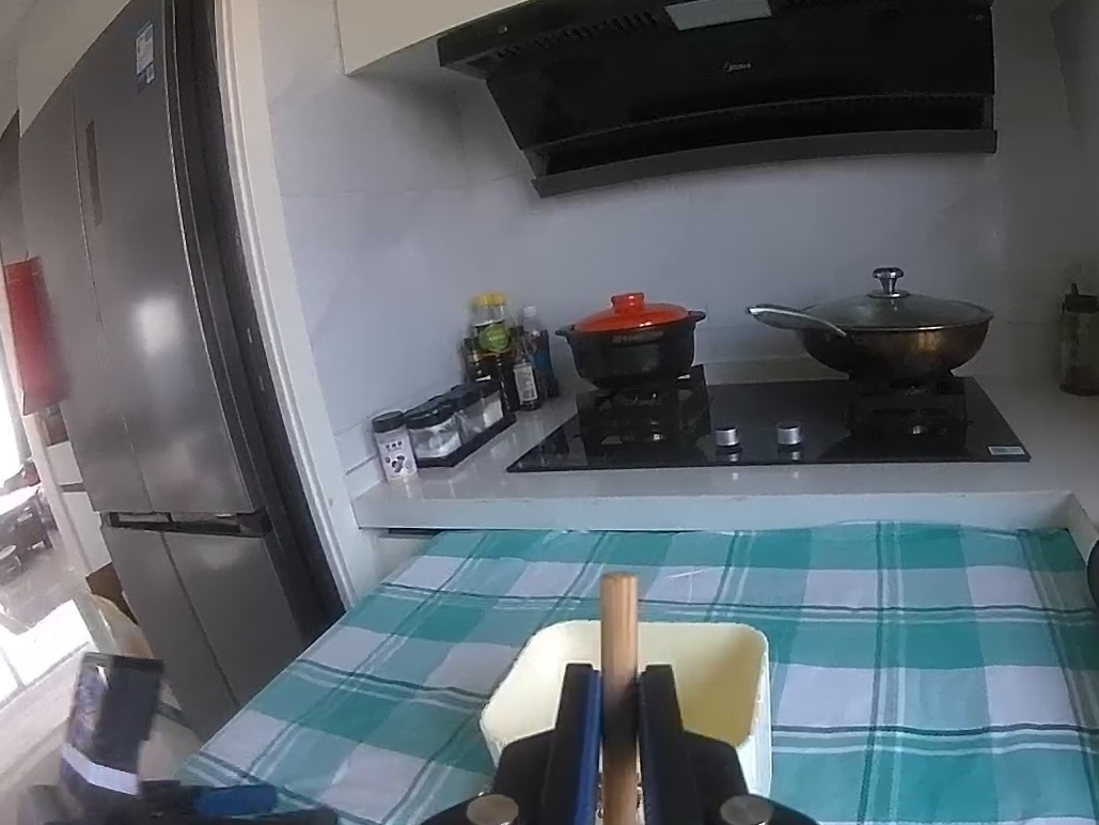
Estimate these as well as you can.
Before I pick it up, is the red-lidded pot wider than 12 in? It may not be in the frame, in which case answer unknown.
no
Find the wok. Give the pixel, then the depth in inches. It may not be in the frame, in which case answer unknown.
882,330, 31.9 in
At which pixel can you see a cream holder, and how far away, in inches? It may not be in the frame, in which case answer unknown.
733,678, 16.8 in
